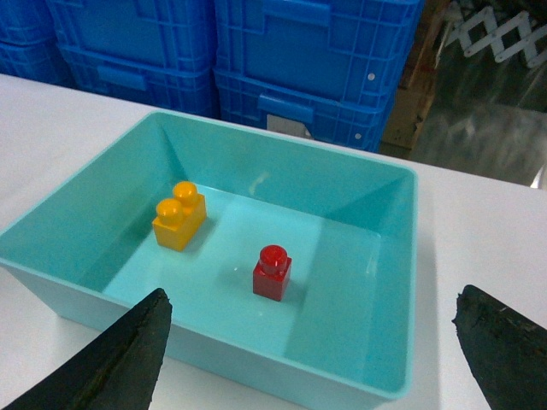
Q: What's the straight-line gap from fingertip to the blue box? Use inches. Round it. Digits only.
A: 6
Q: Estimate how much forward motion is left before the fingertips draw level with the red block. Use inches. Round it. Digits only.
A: 7
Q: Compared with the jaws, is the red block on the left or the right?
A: left
